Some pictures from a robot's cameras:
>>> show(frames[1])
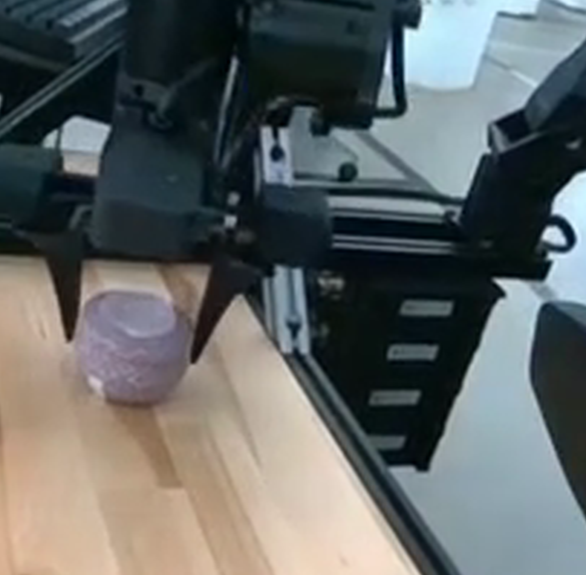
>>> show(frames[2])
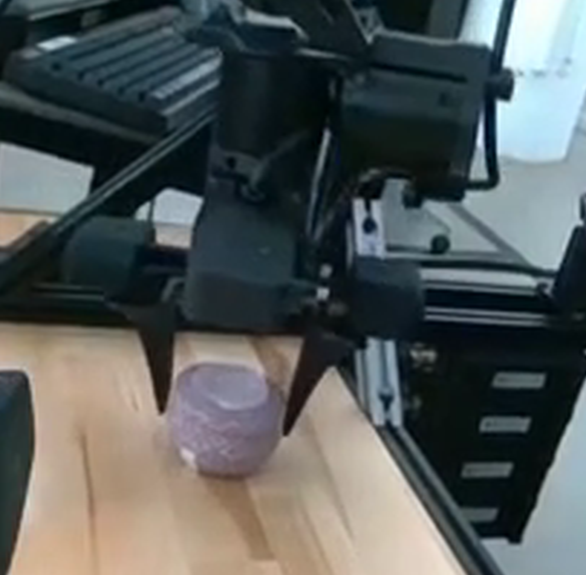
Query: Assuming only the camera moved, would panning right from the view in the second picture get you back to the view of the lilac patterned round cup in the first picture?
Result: Yes
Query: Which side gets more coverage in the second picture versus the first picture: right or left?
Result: Left
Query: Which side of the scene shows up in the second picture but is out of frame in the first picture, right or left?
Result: Left
